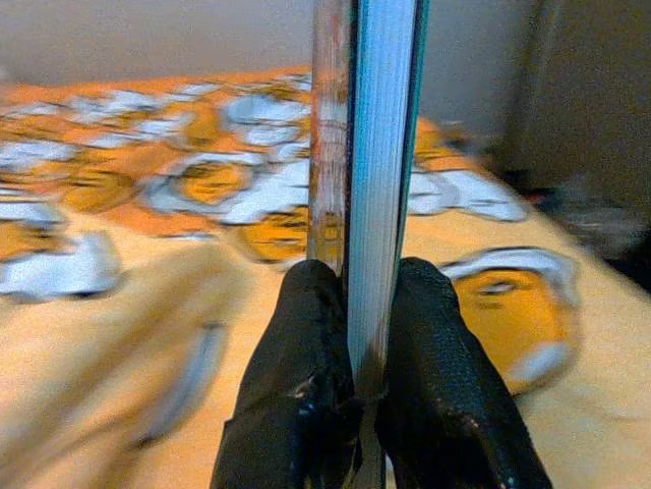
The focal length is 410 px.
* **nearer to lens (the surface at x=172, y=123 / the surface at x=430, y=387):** surface at x=430, y=387
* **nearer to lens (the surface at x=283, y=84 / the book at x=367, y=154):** book at x=367, y=154
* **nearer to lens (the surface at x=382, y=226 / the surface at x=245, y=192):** surface at x=382, y=226
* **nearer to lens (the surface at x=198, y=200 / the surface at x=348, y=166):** surface at x=348, y=166
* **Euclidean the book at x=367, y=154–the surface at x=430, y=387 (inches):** 1.5
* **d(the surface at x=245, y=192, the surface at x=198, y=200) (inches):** 2.3
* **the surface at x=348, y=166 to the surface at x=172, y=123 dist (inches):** 32.8
